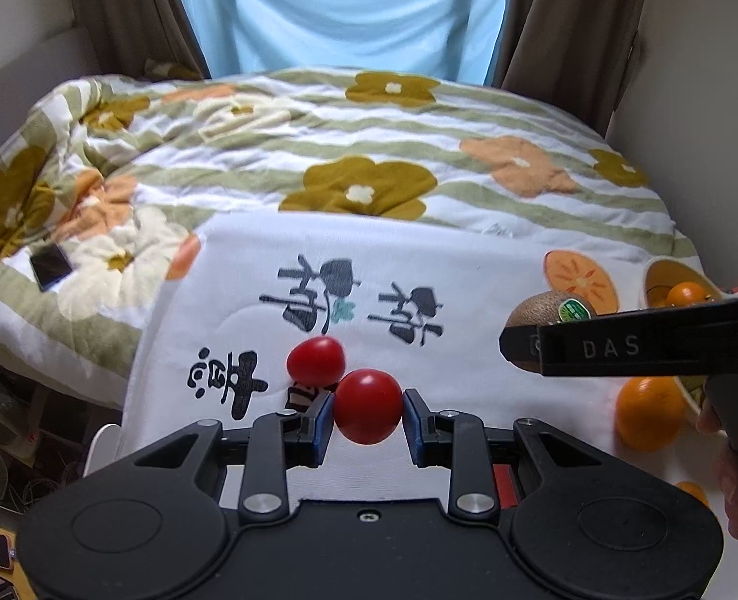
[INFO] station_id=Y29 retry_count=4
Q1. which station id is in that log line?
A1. The station id is Y29.

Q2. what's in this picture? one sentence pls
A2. A black two-jaw gripper holds a small red tomato over a white cloth with black characters, with a kiwi and orange fruit to the right and a flower-patterned bed behind.

Q3. The white printed cloth at (423, 272) to the round red tomato at (367, 405), how far? Answer in a sentence.
A3. I'd say 6.5 inches.

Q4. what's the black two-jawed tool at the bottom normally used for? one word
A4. Gripping

Q5. camera to the round red tomato at (367, 405) distance pls
Answer in a sentence.
A5. It's roughly 5.2 inches from the lens.

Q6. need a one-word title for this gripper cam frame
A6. Grasping

